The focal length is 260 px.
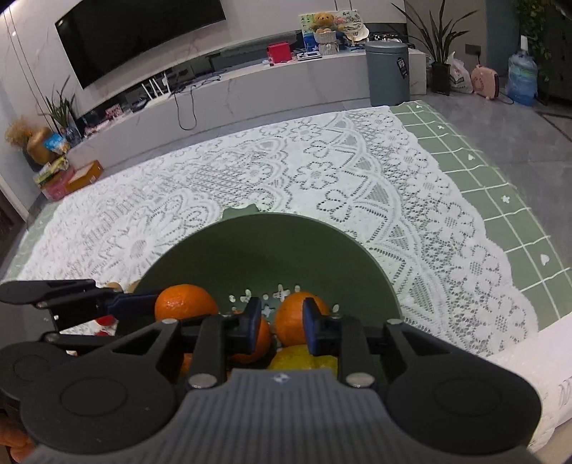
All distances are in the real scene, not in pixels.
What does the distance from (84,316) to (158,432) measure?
5.72 inches

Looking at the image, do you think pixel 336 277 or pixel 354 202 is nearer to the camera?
pixel 336 277

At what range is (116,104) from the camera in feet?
5.40

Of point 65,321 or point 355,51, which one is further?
point 355,51

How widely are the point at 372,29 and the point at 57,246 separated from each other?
2.03 metres

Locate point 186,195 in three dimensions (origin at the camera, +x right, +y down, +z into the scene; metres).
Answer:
(-0.153, -0.073, 0.410)

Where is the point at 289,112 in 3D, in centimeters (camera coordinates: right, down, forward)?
(4.8, -80.2, 154.7)

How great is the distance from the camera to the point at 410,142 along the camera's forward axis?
1.227ft

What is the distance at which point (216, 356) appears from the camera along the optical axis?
6.8 cm

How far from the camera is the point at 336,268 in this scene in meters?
0.20

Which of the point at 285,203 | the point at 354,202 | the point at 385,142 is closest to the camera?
the point at 354,202

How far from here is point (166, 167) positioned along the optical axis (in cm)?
50.2

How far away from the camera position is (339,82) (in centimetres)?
141.7

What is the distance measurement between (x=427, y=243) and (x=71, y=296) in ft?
1.03

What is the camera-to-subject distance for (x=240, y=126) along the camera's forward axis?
1559mm

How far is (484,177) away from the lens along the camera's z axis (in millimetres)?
291

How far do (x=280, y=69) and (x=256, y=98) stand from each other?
0.24 m

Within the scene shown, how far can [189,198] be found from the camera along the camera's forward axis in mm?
403

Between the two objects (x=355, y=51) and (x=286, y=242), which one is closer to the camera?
(x=286, y=242)

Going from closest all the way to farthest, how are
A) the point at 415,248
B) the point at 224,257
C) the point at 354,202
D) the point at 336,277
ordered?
the point at 336,277
the point at 224,257
the point at 415,248
the point at 354,202

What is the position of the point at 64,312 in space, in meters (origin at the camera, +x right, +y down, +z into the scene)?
(-0.132, 0.044, 0.119)

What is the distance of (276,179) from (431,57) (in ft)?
5.97

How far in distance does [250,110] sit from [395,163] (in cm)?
144.9
